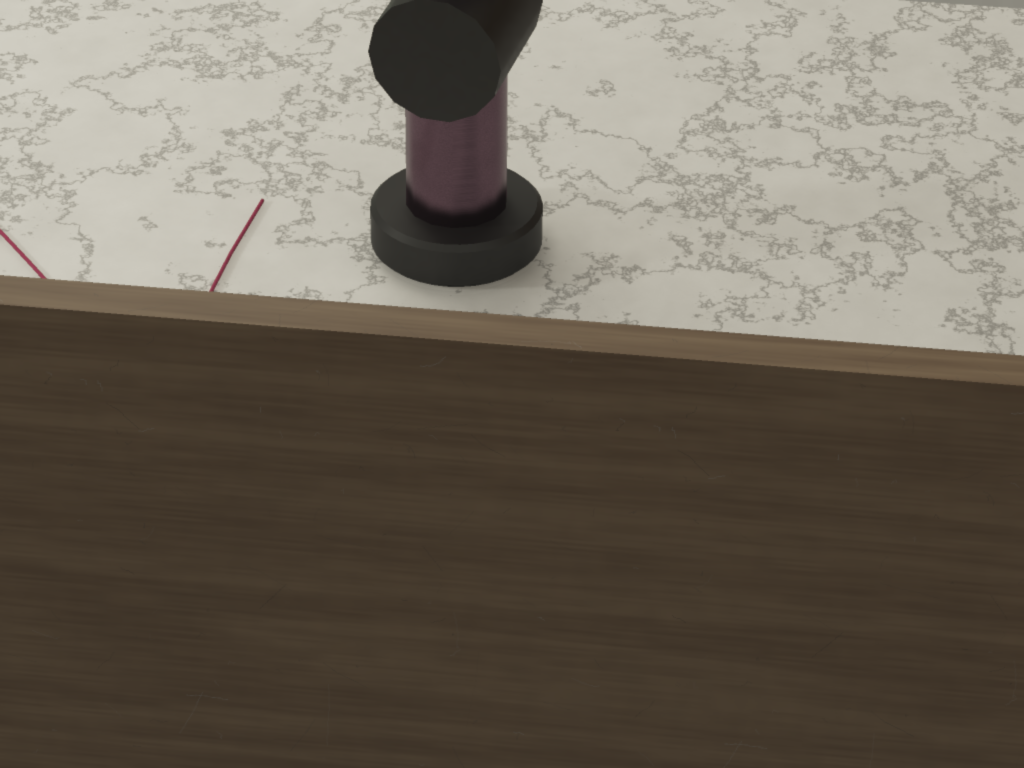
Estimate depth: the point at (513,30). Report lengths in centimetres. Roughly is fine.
221 cm

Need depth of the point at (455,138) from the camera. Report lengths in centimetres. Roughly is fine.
225 cm

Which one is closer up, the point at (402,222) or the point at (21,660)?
the point at (21,660)

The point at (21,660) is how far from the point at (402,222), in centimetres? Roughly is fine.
96 cm

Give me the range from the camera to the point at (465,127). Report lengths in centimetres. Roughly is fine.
224 cm

